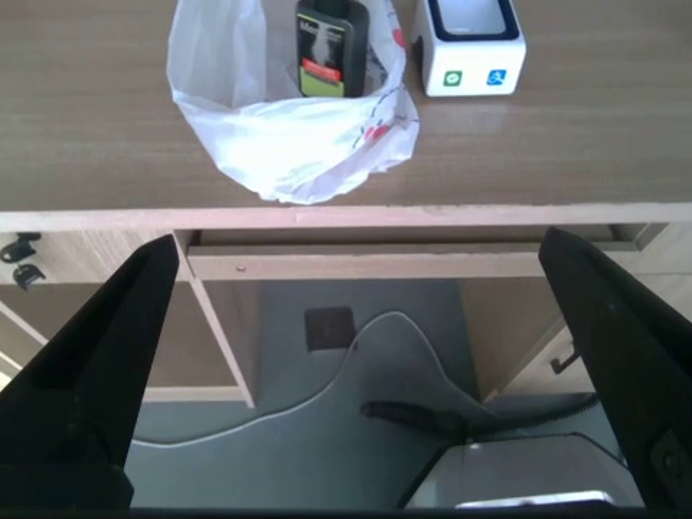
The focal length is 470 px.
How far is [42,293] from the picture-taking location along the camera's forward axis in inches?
26.09

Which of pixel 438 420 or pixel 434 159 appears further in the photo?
pixel 438 420

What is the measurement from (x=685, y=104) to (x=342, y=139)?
0.386 m

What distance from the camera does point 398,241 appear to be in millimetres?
523

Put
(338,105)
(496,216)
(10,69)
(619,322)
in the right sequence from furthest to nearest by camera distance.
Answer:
(10,69), (496,216), (338,105), (619,322)

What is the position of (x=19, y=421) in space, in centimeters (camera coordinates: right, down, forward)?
(-5.1, 2.5, 7.0)

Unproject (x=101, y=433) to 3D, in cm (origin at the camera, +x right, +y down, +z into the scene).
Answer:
(-4.5, 3.2, 8.4)

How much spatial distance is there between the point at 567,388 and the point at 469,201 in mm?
722

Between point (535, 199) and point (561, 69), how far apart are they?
0.206 m

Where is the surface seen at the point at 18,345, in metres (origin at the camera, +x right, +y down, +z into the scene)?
(-0.493, 0.129, 0.677)

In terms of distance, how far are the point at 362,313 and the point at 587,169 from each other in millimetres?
723

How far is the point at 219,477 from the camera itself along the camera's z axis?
3.033 feet

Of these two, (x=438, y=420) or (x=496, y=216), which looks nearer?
(x=496, y=216)

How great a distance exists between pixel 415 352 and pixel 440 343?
0.061 meters

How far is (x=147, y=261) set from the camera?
107mm

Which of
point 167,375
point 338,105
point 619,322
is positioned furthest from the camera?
point 167,375

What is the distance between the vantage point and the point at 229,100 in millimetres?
464

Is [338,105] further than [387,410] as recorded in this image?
No

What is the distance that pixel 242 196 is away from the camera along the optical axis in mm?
416

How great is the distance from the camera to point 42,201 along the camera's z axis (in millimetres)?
402

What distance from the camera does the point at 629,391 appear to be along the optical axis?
0.096 meters

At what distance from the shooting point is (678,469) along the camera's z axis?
3.31 inches

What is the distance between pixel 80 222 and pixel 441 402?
0.826 m
